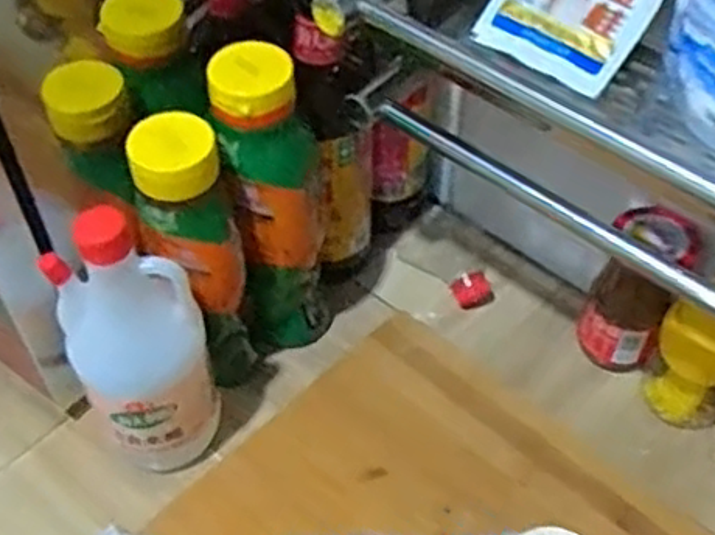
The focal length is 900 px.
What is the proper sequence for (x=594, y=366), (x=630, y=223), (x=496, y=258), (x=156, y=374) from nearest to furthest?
1. (x=156, y=374)
2. (x=630, y=223)
3. (x=594, y=366)
4. (x=496, y=258)

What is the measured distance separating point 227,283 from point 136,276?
8.6 cm

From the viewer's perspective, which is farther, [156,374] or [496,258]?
[496,258]

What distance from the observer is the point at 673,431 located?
25.89 inches

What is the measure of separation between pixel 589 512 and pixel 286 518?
0.667ft

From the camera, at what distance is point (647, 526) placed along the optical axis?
0.593m

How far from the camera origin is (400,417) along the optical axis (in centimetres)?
64.8

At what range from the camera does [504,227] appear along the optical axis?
2.528 feet

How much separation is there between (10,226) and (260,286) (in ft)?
0.570

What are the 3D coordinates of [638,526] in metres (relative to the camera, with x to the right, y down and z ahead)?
(0.187, 0.173, 0.591)

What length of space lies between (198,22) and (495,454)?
14.64 inches

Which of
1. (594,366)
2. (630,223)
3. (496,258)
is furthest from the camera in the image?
(496,258)

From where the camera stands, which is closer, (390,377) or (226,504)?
(226,504)

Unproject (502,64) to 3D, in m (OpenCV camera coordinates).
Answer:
(0.083, -0.115, 0.530)

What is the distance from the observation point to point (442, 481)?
614 millimetres

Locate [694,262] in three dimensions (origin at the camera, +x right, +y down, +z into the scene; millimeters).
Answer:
(222, -3, 601)

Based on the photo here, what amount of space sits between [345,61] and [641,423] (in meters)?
0.335

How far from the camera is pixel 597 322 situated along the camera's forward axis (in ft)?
2.192

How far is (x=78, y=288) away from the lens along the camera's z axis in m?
0.536

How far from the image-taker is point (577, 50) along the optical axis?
528mm

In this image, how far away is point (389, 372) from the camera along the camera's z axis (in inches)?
26.57

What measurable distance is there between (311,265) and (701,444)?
1.027 ft

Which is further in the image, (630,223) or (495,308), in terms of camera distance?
(495,308)
